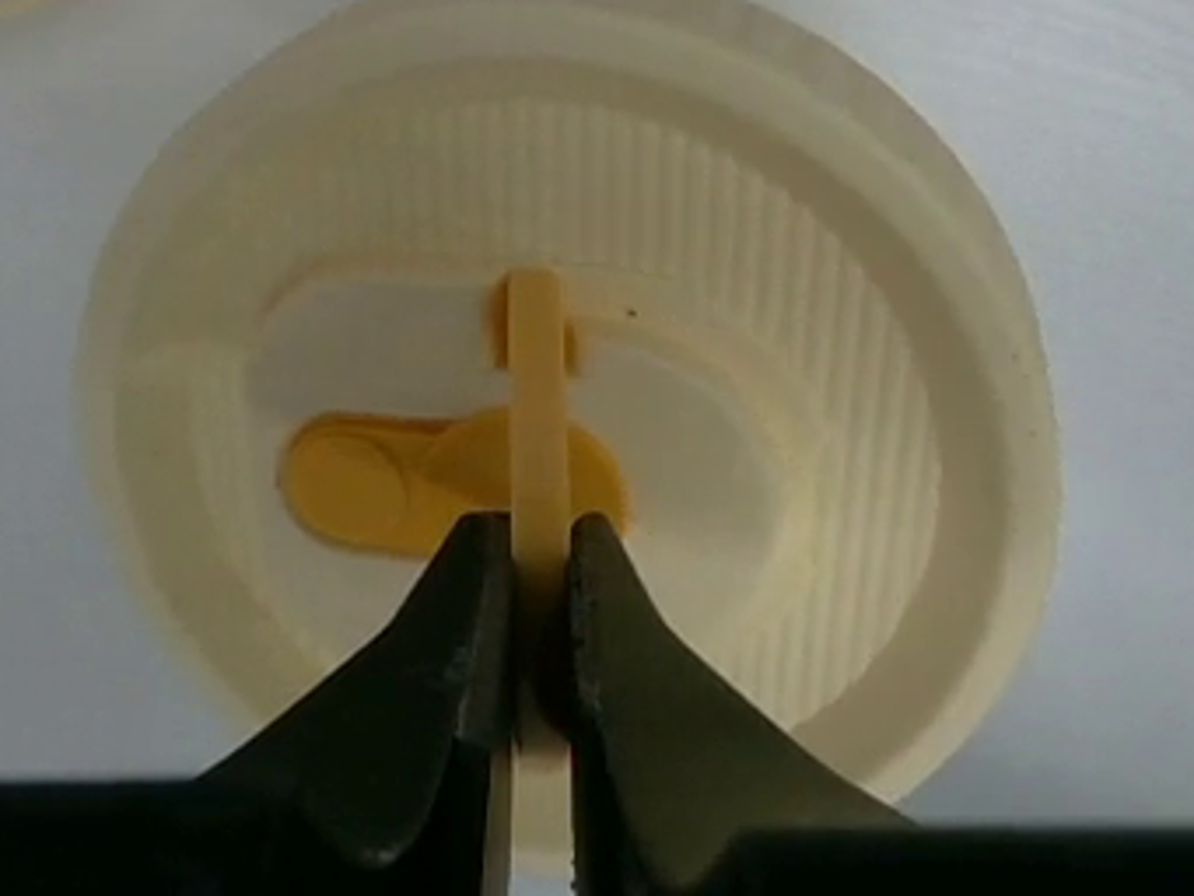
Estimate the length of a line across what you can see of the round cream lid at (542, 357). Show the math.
True size ≈ 11.3 cm
Opposite edges: (90, 305), (1050, 417)
Apparent size = √((1050 − 90)² + (417 − 305)²) = 967 px
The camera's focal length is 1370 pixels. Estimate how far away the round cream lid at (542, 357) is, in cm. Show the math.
Depth = focal length × true size ÷ apparent size = 1370 × 11.3 ÷ 967 = 16.0 cm
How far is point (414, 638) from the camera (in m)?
0.105
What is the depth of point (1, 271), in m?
0.317
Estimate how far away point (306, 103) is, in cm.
14.9
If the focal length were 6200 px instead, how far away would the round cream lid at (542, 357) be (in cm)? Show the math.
Depth = focal length × true size ÷ apparent size = 6200 × 11.3 ÷ 967 = 72.5 cm
